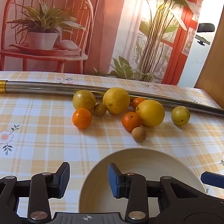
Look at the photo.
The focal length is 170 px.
The depth at the small brown fruit at (139, 133) is 0.289 m.
For the small brown fruit at (139, 133), the width is 0.029 m.
In camera coordinates, the yellow-green fruit at (180, 115) has a depth of 0.337 m.
